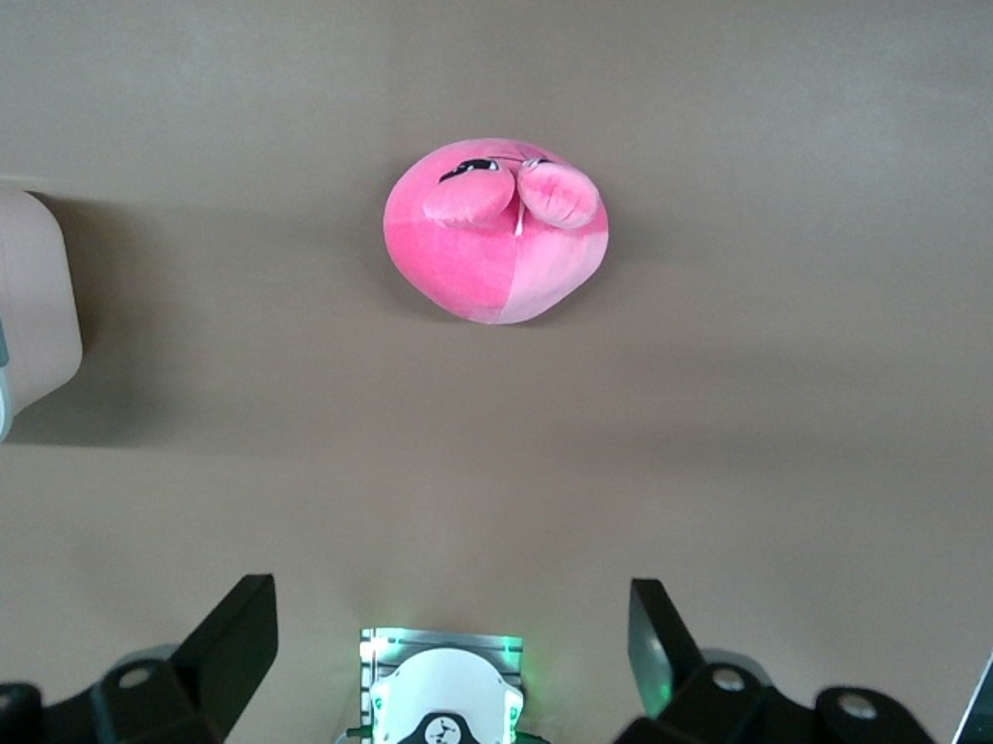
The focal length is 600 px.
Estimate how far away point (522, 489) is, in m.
0.66
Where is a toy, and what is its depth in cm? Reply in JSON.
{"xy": [494, 225], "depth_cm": 41.1}
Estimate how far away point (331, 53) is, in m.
0.53
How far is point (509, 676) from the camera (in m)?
0.74
